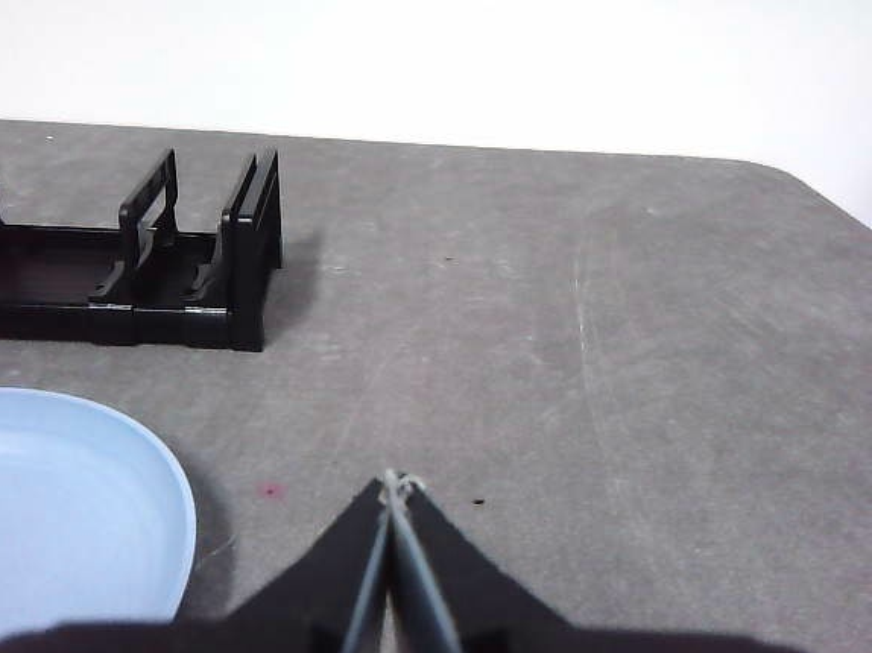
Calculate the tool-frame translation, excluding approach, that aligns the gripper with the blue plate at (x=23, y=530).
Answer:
5.7 inches left / 3.4 inches down
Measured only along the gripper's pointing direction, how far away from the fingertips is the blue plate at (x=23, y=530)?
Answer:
4.3 inches
